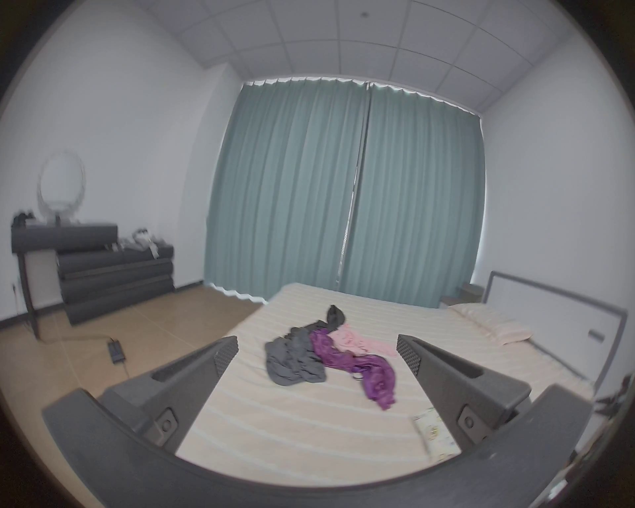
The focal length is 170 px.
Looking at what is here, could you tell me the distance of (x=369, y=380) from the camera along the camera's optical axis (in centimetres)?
47.1

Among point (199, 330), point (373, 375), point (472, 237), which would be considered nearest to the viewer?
point (373, 375)

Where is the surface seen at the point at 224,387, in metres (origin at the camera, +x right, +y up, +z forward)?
(-0.273, -0.394, 0.390)

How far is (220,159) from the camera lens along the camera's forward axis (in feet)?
6.042

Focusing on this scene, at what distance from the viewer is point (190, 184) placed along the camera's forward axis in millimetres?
1549

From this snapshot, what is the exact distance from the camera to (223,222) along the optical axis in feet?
6.322

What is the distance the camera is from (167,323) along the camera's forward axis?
110.3 cm

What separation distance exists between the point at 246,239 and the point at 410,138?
7.216 feet

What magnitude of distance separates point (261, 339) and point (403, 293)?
1.568m

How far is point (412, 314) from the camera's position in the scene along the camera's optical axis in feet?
3.977

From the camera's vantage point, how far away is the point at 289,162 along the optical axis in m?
1.746

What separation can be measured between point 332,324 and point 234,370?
1.455ft

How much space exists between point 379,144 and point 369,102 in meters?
0.600

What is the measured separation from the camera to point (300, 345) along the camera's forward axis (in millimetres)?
557

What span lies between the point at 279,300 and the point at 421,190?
1.742m

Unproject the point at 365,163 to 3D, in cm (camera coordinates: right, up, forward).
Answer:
(51.3, 94.4, 162.7)

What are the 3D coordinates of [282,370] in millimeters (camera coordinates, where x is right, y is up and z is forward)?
(-110, -378, 487)

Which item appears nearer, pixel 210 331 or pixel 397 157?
pixel 210 331

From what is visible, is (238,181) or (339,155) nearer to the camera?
(339,155)

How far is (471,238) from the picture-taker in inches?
60.73

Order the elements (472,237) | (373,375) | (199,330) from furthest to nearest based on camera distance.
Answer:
1. (472,237)
2. (199,330)
3. (373,375)

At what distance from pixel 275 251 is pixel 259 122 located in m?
1.627

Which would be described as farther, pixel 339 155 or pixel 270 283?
pixel 270 283
